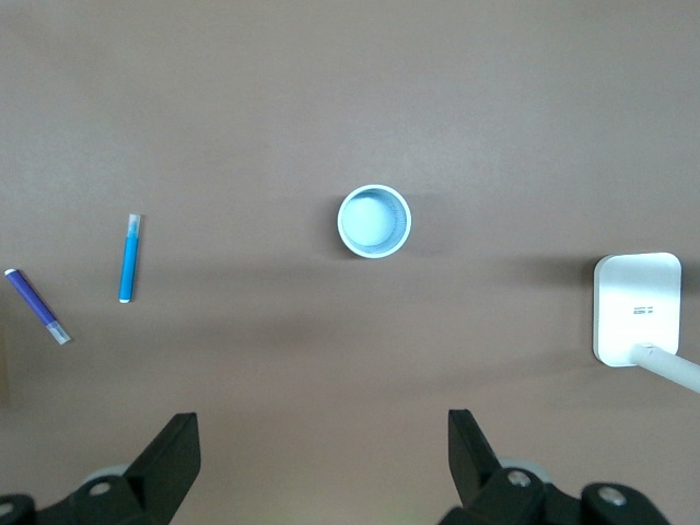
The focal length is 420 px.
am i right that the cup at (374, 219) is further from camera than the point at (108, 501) yep
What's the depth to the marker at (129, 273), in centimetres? 61.1cm
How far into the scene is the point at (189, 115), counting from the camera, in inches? 23.3in
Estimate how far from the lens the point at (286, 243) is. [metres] 0.617m
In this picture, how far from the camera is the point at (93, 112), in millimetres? 593mm
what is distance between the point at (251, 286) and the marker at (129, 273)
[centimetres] 17.5cm
